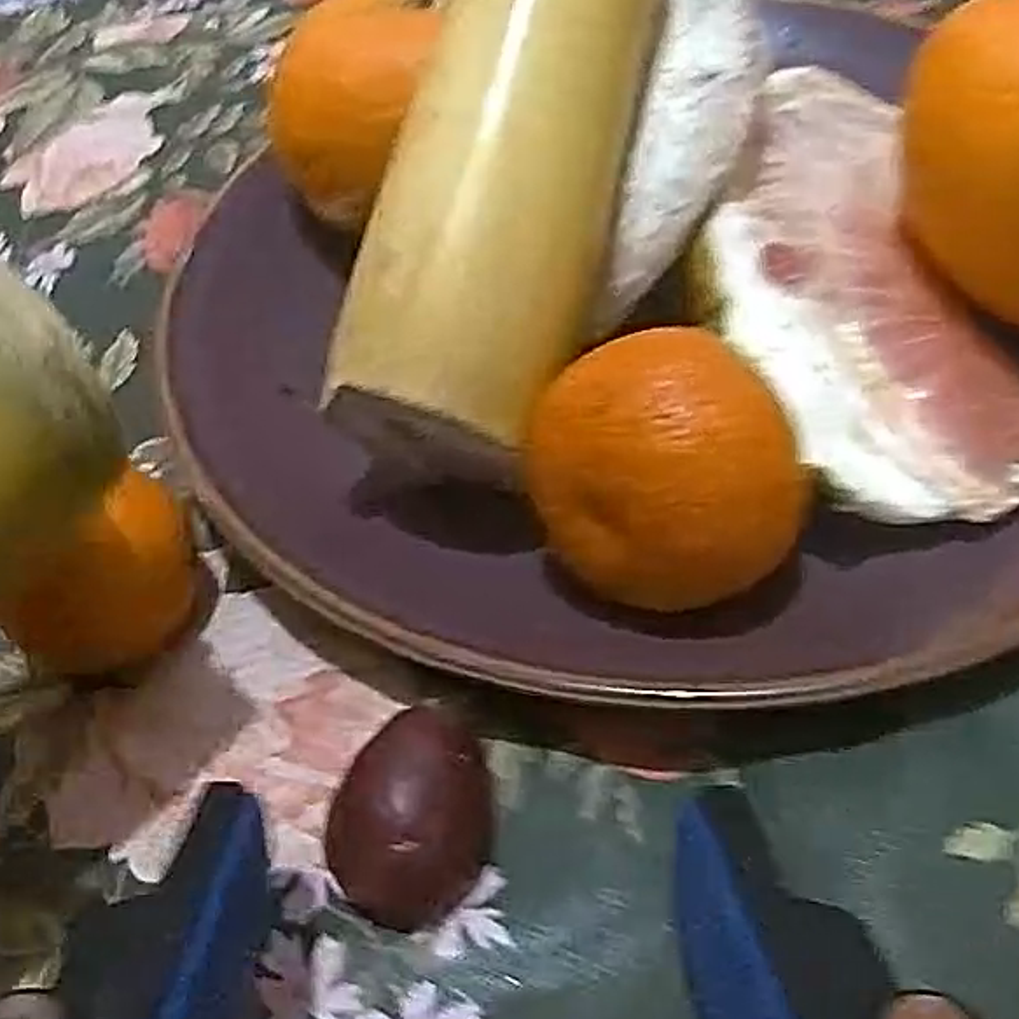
A gripper closing on the dark brown fruit needs an opening of about 0.8 inches.
Comparing how far the dark brown fruit and the plate are from the camera, the nearer is the dark brown fruit.
